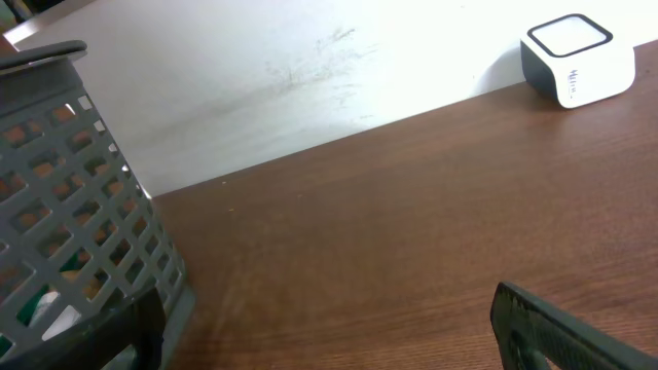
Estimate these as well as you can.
Does the end effector need a leftward or rightward shift to align with the basket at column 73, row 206? Reply in plain English.

That's left.

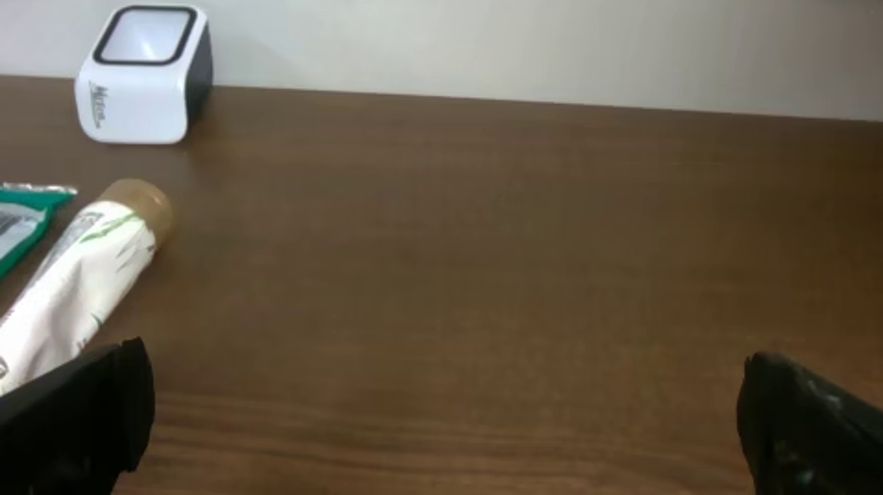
Does the end effector need a leftward or rightward shift to align with the tube? Reply in plain English.

That's left.

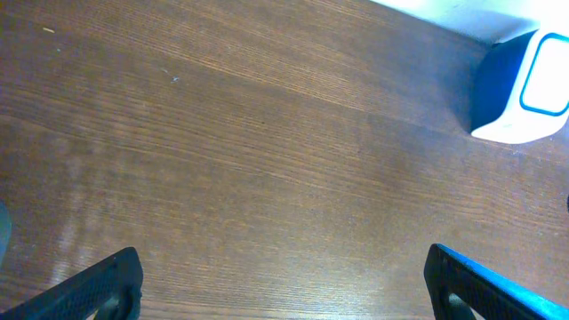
Does the end effector need a leftward or rightward shift to align with the blue-and-white scanner at column 521, row 84? Reply in plain English.

That's right.

